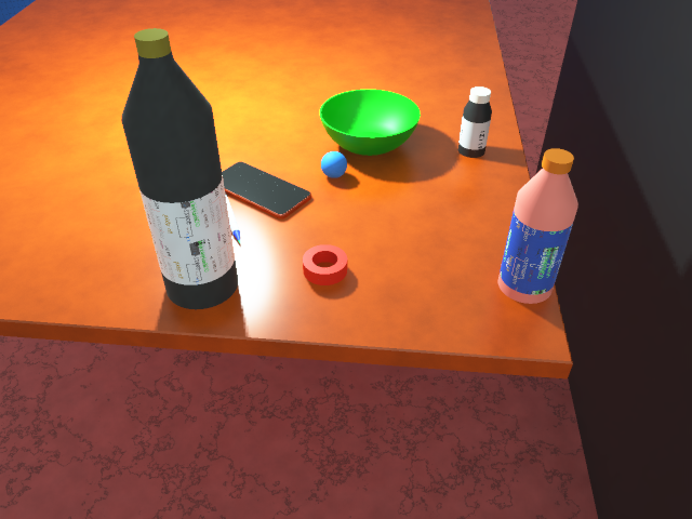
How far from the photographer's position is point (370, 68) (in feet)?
4.060

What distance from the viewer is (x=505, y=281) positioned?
2.444 ft

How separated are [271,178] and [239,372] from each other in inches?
36.76

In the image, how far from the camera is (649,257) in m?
1.231

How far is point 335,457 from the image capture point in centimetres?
153.3

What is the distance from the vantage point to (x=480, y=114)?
939mm

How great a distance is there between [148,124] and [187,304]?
233mm

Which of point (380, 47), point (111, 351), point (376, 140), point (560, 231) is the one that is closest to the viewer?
point (560, 231)

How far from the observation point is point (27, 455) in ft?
5.036

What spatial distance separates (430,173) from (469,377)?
0.918m

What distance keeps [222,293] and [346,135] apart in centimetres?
33.3

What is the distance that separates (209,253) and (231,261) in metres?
0.047

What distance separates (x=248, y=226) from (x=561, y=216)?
1.354ft

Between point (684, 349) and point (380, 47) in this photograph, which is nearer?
point (684, 349)

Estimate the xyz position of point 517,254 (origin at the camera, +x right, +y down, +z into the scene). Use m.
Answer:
(0.196, -0.006, 0.708)

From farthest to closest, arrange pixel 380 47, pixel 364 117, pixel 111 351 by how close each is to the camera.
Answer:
pixel 111 351 → pixel 380 47 → pixel 364 117

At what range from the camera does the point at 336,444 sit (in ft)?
5.118

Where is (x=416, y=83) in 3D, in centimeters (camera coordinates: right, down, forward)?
(13.5, -33.6, 118.7)

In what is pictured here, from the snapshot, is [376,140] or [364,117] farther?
[364,117]

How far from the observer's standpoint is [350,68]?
1237 millimetres

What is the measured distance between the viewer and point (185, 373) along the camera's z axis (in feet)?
5.670

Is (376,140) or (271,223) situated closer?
(271,223)

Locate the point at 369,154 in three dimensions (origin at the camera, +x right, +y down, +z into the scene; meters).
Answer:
(0.036, -0.164, 0.966)
